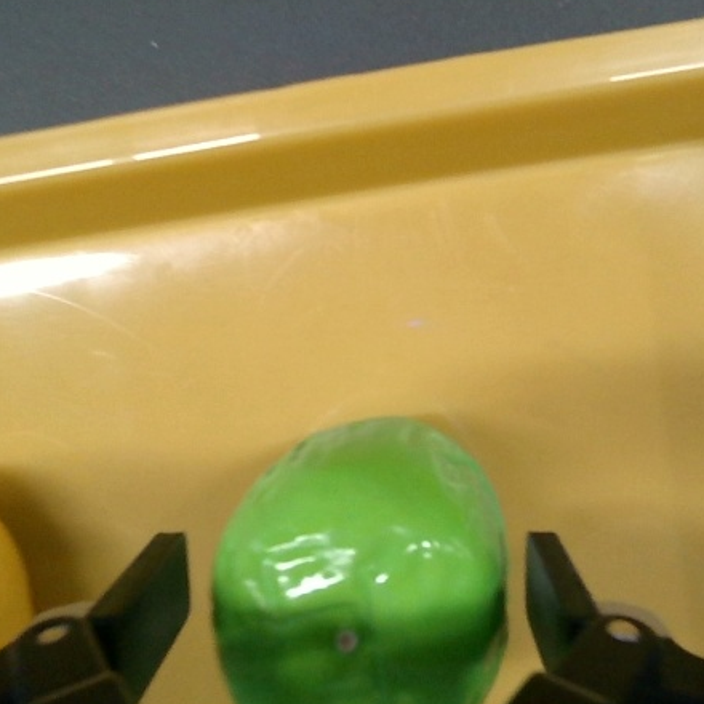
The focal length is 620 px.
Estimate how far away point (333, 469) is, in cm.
13.5
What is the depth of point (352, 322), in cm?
18.2
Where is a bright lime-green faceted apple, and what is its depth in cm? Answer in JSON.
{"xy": [360, 583], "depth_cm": 12.3}
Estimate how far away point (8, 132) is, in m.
0.185
